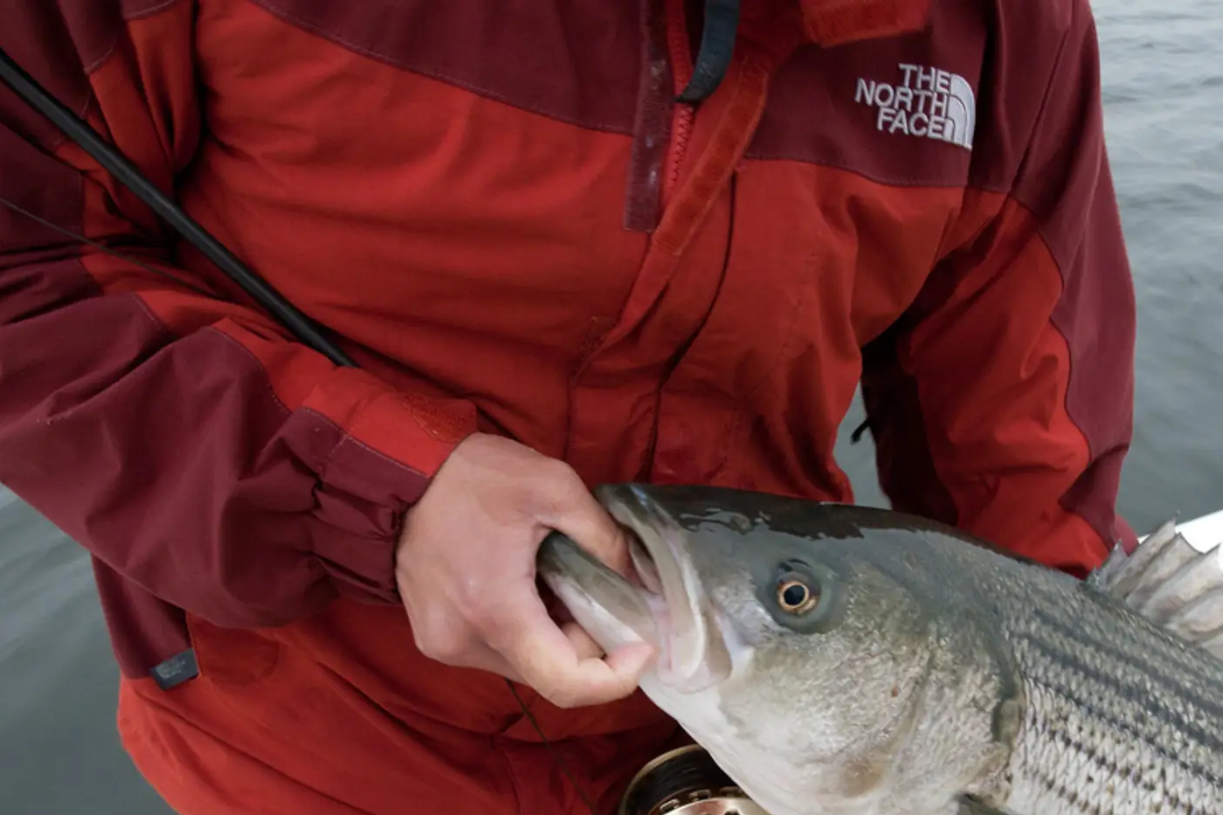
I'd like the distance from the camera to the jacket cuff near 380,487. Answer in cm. 52.7 centimeters.
